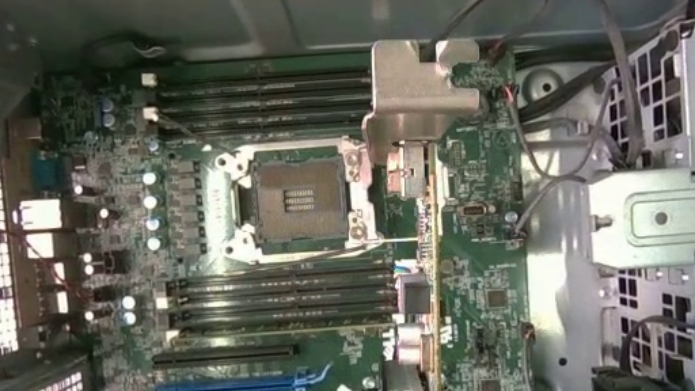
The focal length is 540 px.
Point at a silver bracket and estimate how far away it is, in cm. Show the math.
Pixel: (654, 219)
Edges: (669, 170), (675, 263)
Apparent span = sqrt((675 - 669)^2 + (263 - 170)^2) = 93 px
True span ≈ 4.7 cm
Depth = focal length * true span / apparent span = 540 * 4.7 / 93 = 27.3 cm
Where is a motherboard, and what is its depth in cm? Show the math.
Pixel: (250, 257)
Edges: (75, 295), (523, 247)
Apparent span = sqrt((523 - 75)^2 + (295 - 247)^2) = 451 px
True span ≈ 28.5 cm
Depth = focal length * true span / apparent span = 540 * 28.5 / 451 = 34.1 cm
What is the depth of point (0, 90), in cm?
26.9
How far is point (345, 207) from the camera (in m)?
0.34
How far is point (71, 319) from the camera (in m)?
0.34
